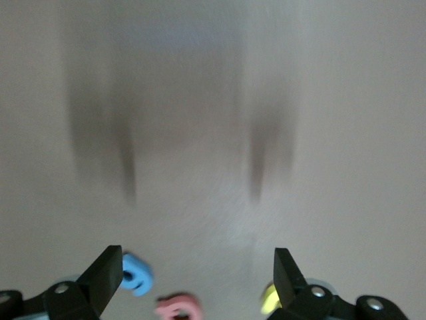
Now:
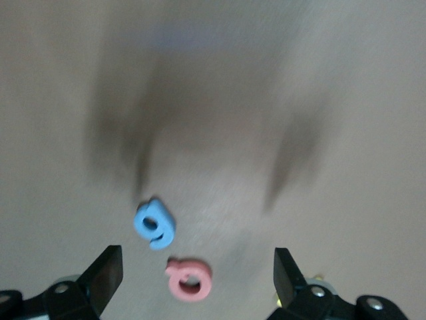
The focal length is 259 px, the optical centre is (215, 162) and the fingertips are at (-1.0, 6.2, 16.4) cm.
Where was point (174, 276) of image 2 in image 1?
[163, 313]
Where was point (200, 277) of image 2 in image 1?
[188, 310]
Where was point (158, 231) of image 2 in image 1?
[136, 280]
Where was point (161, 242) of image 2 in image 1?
[142, 288]
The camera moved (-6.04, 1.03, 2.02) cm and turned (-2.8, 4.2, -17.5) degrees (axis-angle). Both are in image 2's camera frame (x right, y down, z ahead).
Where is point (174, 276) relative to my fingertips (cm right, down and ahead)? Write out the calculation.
In image 1: (163, 313)
Lens distortion: small
Without the rotation = (163, 313) rotated by (2.8, -4.2, 17.5) degrees = (103, 275)
Shift in x = 103 − 174 = -71 px
Pixels from centre = 103 − 215 = -112 px
Depth = (focal length × move right − pixels from centre × move ahead) / shift = (259 × (-6.04) − (-112) × 2.02) / (-71) = (-1564.36 − (-226.24)) / (-71) = -1338.12 / (-71) = 18.8 cm
Right of the camera = (x − centre x) × depth / focal length = (174 − 215) × 18.8 / 259 = -3.0 cm
Down from the camera = (y − centre y) × depth / focal length = (276 − 162) × 18.8 / 259 = 8.3 cm
Offset = (right, down, depth) − fingertips = (-3.0, 8.3, 18.8) − (-1.0, 6.2, 16.4) = (-2.0, 2.1, 2.4) cm
If I closed now, would that point be between the fingertips? no
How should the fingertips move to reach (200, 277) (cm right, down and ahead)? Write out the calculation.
In image 1: (188, 310)
Lens distortion: small
Without the rotation = (188, 310) rotated by (2.8, -4.2, 17.5) degrees = (129, 279)
Shift in x = 129 − 200 = -71 px
Pixels from centre = 129 − 215 = -86 px
Depth = (focal length × move right − pixels from centre × move ahead) / shift = (259 × (-6.04) − (-86) × 2.02) / (-71) = (-1564.36 − (-173.72)) / (-71) = -1390.64 / (-71) = 19.6 cm
Right of the camera = (x − centre x) × depth / focal length = (200 − 215) × 19.6 / 259 = -1.1 cm
Down from the camera = (y − centre y) × depth / focal length = (277 − 162) × 19.6 / 259 = 8.7 cm
Offset = (right, down, depth) − fingertips = (-1.1, 8.7, 19.6) − (-1.0, 6.2, 16.4) = (-0.1, 2.5, 3.2) cm
If I closed now, would that point be between the fingertips? no
